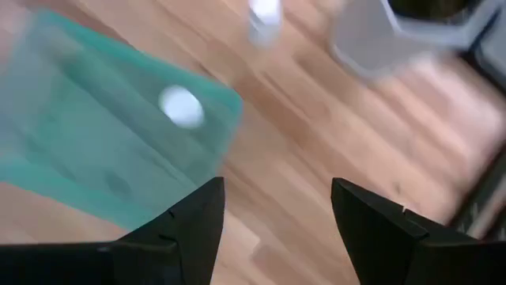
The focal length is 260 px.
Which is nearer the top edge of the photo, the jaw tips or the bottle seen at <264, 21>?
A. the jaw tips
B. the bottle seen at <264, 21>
B
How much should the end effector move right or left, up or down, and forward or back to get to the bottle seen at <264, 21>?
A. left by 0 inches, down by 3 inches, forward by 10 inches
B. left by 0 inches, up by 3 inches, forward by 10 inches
B
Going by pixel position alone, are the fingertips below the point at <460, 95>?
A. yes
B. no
A
